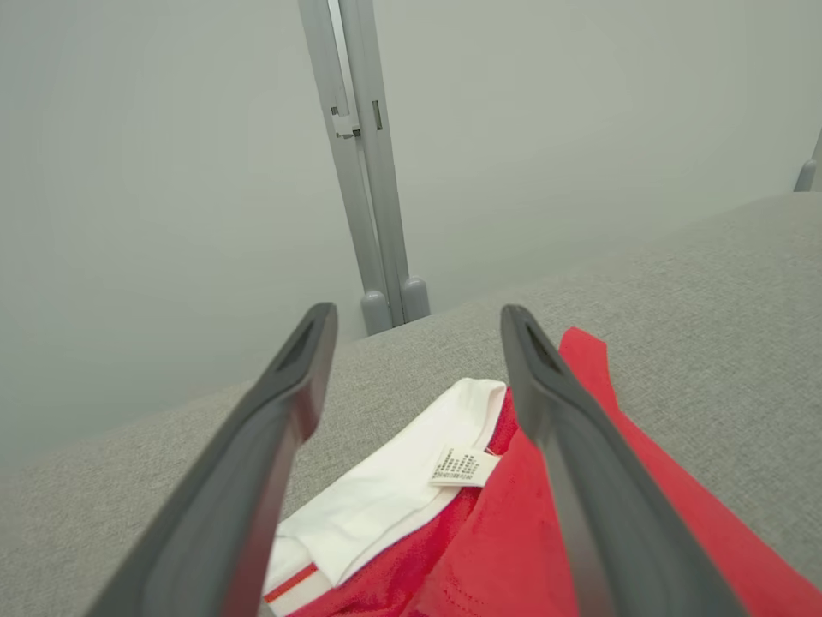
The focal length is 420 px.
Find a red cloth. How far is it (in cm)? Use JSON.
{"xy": [479, 564], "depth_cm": 16.1}
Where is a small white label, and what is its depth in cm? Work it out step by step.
Position in the image: (464, 464)
Endpoints: (436, 465), (494, 467)
Apparent span = sqrt((494 - 436)^2 + (467 - 465)^2) = 58 px
True span: about 2.8 cm
Distance = focal length * true span / apparent span = 420 * 2.8 / 58 = 20.3 cm
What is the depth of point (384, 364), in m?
0.307
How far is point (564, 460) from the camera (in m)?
0.070
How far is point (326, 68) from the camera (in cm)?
48.5
